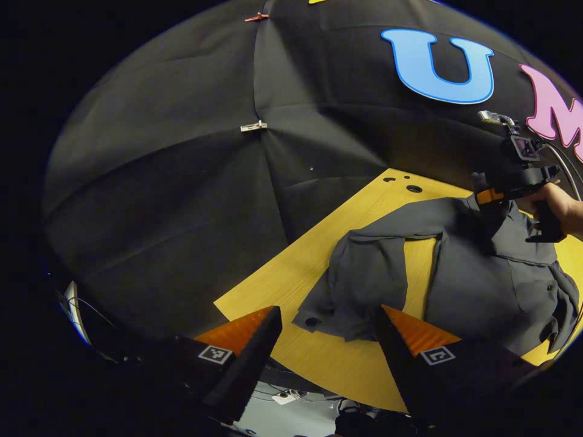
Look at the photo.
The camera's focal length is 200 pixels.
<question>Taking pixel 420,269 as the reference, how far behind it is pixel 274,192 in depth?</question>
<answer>About 0.461 m.</answer>
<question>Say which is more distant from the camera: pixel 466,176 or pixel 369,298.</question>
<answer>Pixel 466,176.</answer>
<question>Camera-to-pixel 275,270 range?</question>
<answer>About 0.341 m.</answer>
